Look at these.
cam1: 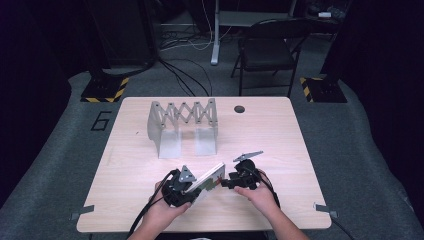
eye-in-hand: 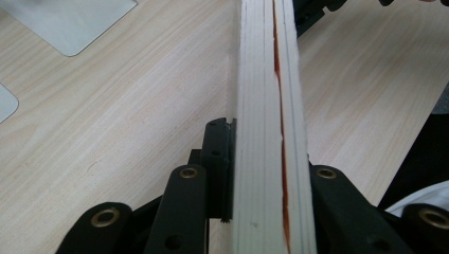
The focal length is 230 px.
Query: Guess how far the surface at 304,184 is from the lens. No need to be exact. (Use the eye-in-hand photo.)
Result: That's 3 inches.
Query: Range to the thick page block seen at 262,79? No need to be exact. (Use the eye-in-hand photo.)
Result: That's 3 inches.
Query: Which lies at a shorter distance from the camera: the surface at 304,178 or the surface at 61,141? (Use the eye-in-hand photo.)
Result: The surface at 304,178 is nearer.
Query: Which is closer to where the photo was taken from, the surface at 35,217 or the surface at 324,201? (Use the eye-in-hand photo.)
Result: The surface at 324,201 is closer to the camera.
